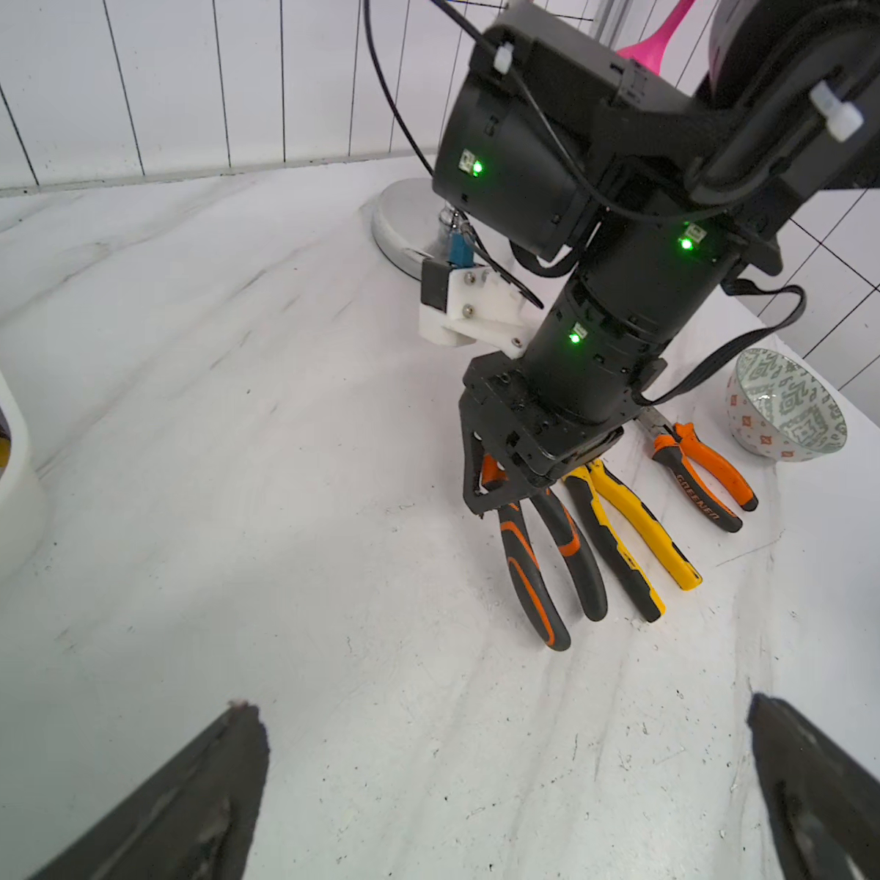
Does the patterned bowl at [800, 416] have a width above 20 cm?
(A) Yes
(B) No
(B)
Looking through the camera, how would the patterned bowl at [800, 416] have to move, left/right, up/down and forward/back, to end up at the pliers at [677, 444]?
(A) left: 15.1 cm, up: 2.6 cm, back: 7.2 cm
(B) right: 15.1 cm, up: 2.6 cm, back: 7.2 cm
(C) right: 15.1 cm, down: 2.6 cm, back: 7.2 cm
(D) left: 15.1 cm, down: 2.6 cm, back: 7.2 cm
(D)
